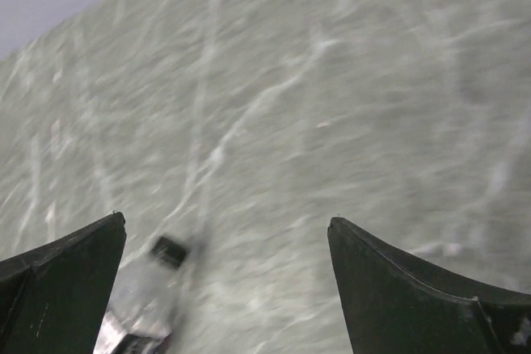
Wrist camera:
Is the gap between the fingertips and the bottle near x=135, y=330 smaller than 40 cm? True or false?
True.

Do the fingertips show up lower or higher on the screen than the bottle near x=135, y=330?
Higher.

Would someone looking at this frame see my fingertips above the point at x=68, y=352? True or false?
True.

